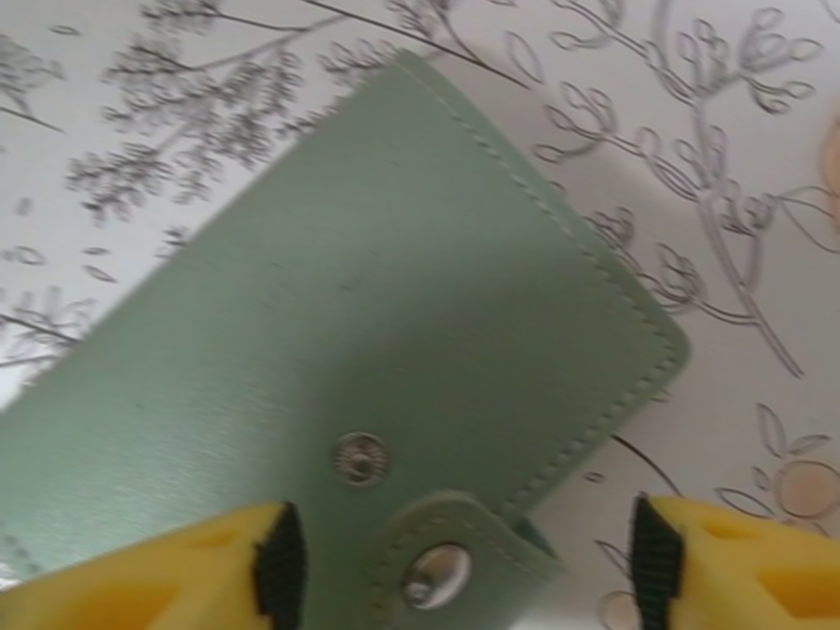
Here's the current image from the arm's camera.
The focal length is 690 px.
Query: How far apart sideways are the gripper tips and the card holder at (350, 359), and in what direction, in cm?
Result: Left: 1.8 centimeters
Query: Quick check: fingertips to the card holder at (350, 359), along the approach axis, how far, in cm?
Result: About 2.4 centimeters
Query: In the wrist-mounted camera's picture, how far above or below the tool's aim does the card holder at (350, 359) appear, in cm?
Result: Up: 1.3 centimeters
